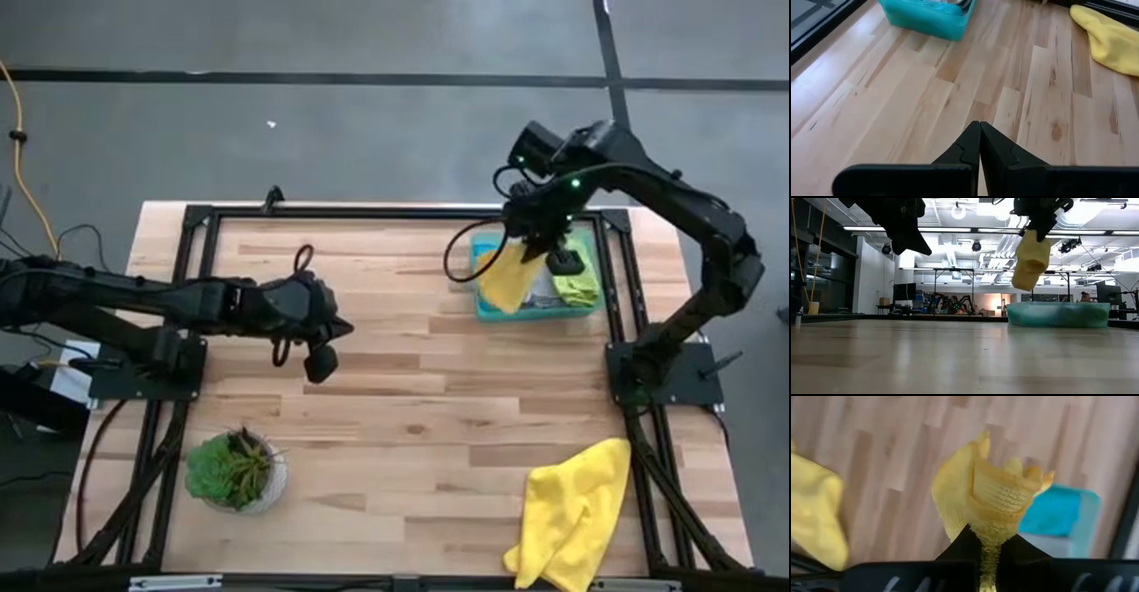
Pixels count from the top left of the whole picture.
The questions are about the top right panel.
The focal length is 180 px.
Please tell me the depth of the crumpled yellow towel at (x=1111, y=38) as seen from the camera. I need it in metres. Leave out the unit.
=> 0.393
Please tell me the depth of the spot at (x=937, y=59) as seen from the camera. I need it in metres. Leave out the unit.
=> 0.351
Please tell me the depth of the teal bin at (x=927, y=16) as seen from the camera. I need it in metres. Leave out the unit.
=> 0.344
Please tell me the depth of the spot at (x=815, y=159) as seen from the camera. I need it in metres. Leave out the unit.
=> 0.240
